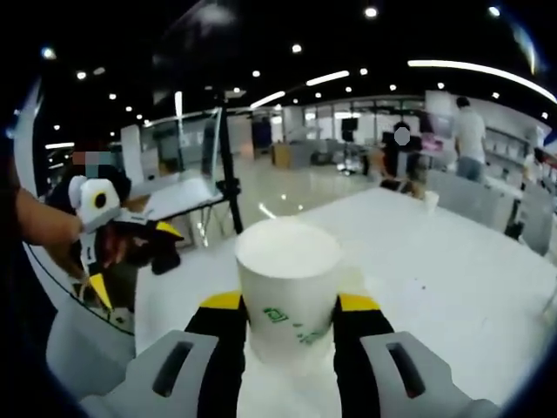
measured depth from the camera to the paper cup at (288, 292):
0.07m.
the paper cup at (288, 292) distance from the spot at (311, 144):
5.63m.
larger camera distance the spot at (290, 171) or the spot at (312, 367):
The spot at (290, 171).
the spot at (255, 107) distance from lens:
5.16m.
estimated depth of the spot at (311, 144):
5.26m.
